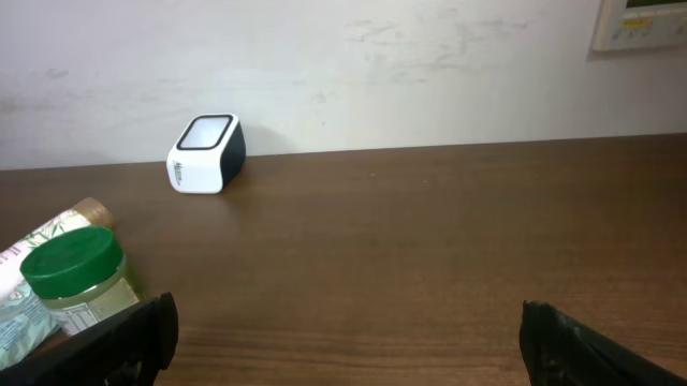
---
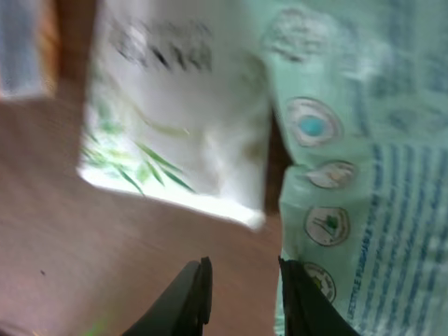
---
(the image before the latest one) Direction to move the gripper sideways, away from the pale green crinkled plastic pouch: right.
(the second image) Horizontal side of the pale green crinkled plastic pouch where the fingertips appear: left
